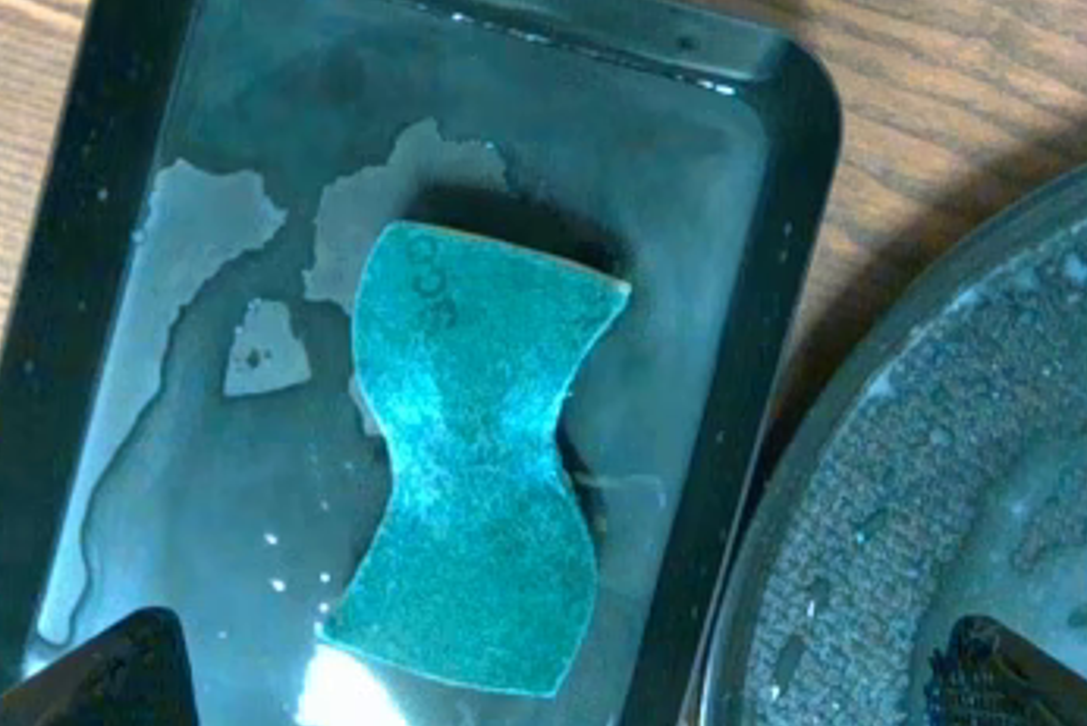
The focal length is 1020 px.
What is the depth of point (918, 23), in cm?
29.6
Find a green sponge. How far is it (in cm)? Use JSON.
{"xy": [482, 319], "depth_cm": 26.0}
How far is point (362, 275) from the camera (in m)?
0.290
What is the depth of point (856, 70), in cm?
29.6
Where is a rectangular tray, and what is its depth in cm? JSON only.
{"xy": [350, 73], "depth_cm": 29.0}
